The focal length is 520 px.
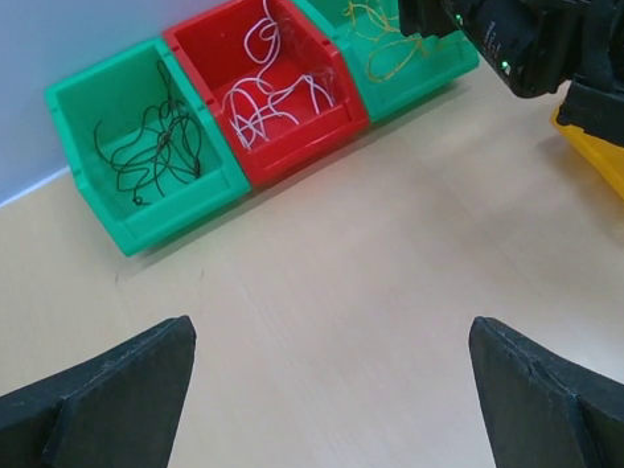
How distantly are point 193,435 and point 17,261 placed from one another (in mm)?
259

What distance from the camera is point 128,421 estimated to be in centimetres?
10.8

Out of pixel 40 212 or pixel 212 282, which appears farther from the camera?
pixel 40 212

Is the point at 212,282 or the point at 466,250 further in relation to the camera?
the point at 212,282

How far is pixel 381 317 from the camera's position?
1.281 feet

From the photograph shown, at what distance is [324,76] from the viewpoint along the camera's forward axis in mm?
482

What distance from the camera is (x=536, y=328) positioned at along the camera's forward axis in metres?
0.359

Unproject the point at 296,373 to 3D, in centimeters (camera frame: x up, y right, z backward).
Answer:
(-10.4, -1.1, -38.1)

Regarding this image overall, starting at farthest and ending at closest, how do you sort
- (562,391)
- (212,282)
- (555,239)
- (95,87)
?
1. (95,87)
2. (212,282)
3. (555,239)
4. (562,391)

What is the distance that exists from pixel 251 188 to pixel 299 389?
17.9cm

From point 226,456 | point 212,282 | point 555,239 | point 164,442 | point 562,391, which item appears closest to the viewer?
point 562,391

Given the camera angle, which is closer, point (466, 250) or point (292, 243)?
point (466, 250)

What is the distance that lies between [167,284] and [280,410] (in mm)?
154

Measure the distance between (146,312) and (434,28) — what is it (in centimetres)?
31.9

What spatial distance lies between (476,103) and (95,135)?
1.217 feet

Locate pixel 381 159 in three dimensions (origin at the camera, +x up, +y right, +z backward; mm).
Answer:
(68, 64, -477)

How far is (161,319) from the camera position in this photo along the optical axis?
432mm

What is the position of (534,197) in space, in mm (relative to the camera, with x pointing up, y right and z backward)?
(30, 185, -419)

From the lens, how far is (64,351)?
1.430 feet

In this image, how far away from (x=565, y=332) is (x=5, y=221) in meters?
0.524

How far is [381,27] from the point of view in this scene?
55.7 cm

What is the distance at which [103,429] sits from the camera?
97mm

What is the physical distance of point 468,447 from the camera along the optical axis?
1.068 feet
